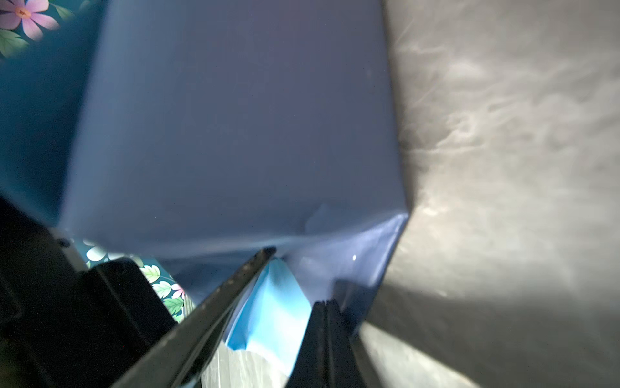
I'd like the distance from the camera to the spot at pixel <205, 336>. Roughly is fine. Write numbers in words.
Seven centimetres

In terms of distance from the camera, does the spot at pixel <304, 361> exceed the spot at pixel <77, 279>?
No

So how far away from us is the spot at pixel <167, 367> in this picture? Roughly is fine. Write numbers in words.
Six centimetres

How far into the scene is the spot at pixel <304, 285>, counting from the camera? Roughly is fine. Write numbers in words.
Eleven centimetres

Not the pixel distance, the real one: how far is the spot at pixel <420, 362> from the spot at pixel <304, 285>? Roughly is fine. Write numbers in words.
Six centimetres

